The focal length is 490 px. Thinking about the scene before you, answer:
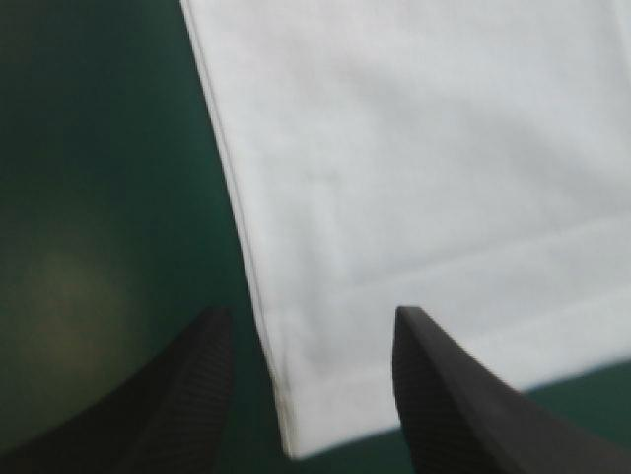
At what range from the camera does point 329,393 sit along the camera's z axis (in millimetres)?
180

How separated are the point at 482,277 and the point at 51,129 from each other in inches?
6.56

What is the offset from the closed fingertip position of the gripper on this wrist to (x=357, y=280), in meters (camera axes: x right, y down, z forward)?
(0.016, -0.006, 0.062)

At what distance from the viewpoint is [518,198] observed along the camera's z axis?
18.8cm

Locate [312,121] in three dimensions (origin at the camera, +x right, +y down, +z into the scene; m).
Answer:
(0.000, -0.034, 0.183)

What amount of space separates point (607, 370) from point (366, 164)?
122mm

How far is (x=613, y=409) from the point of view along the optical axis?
18.9cm

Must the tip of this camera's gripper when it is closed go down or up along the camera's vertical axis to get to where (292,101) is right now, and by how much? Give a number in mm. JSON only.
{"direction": "up", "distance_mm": 73}

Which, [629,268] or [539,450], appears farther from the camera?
[629,268]

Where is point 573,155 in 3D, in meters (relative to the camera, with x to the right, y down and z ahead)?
(0.101, -0.022, 0.189)

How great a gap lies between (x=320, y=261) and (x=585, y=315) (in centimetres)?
10.4

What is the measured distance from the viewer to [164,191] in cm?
17.7

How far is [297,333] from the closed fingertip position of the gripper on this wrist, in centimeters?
6.0

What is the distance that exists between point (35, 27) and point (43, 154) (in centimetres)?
4.5

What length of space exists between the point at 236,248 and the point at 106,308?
1.95 inches

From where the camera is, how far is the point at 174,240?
0.177 m

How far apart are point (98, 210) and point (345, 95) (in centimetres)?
9.9

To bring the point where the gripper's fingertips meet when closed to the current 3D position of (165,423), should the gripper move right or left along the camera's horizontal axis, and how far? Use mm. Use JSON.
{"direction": "left", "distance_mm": 23}

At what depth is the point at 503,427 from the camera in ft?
0.227

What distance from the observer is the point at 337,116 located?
7.23 inches

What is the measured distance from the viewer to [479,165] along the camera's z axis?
0.187 m

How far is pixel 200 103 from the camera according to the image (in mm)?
179

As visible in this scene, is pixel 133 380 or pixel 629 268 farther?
pixel 629 268

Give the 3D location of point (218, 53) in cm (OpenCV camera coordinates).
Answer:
(-3.4, -5.9, 18.0)

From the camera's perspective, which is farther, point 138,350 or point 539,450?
point 138,350
